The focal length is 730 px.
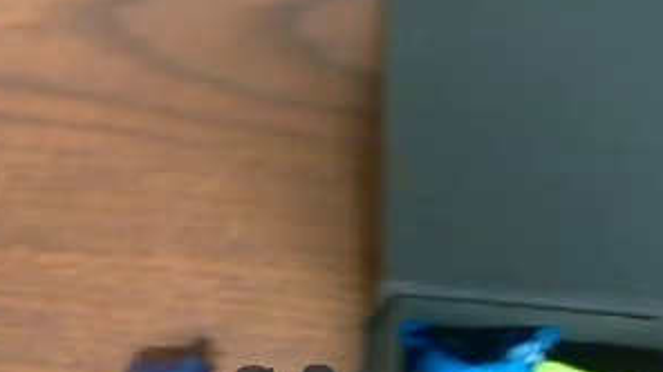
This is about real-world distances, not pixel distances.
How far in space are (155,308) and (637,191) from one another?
7.24 inches

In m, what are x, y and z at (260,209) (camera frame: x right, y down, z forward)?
(-0.030, 0.010, 0.306)

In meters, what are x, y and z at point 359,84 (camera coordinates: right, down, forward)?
(0.012, -0.045, 0.322)

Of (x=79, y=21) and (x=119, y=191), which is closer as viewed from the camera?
(x=119, y=191)

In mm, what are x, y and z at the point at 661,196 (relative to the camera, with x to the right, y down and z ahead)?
(106, 3, 244)

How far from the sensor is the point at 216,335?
291 millimetres

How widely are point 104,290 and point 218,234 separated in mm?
52

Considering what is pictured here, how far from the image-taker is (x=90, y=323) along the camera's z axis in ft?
0.95

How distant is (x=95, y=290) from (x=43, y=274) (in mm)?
23

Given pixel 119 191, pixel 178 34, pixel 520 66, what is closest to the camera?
pixel 520 66

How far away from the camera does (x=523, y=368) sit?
252 millimetres

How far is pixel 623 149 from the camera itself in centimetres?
25.7

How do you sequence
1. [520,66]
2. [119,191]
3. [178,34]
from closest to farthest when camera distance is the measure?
1. [520,66]
2. [119,191]
3. [178,34]

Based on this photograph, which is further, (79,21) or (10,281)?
(79,21)

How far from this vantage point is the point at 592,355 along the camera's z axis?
0.28 meters

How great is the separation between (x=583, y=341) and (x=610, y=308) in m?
0.06

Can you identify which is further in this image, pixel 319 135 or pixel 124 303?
pixel 319 135

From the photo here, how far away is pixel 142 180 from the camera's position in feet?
1.01

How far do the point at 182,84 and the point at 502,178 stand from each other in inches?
5.93

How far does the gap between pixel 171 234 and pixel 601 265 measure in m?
0.17

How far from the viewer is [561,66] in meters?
0.29

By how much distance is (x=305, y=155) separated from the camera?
0.31 meters

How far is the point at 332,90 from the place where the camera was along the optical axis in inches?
12.64
